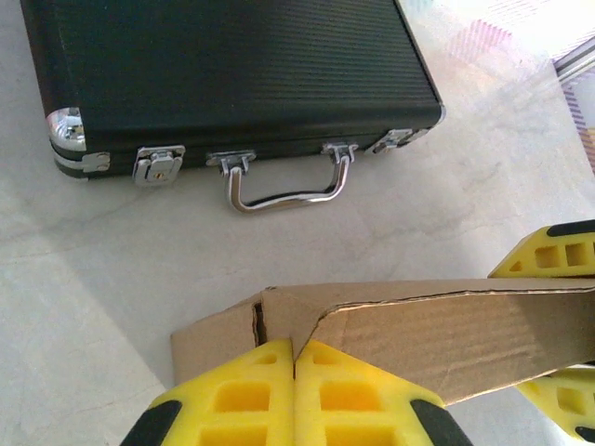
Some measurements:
The surface at (19,425) from the surface at (35,190), distance? Round it.
13 cm
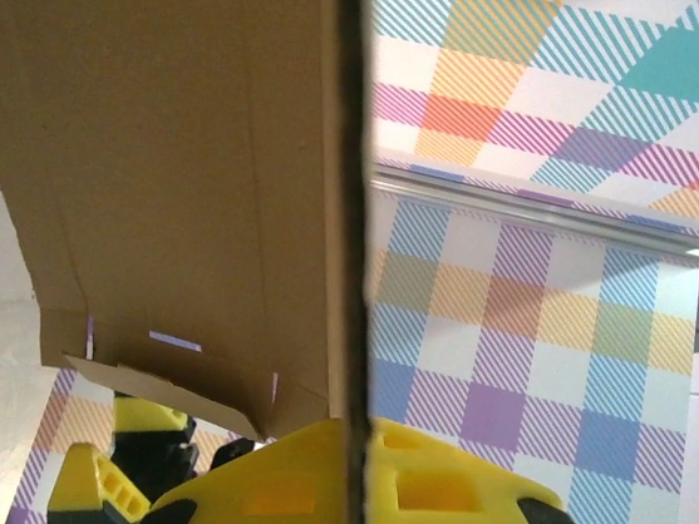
The surface at (424,443) from the surface at (400,171), distance? Round it.
76 cm
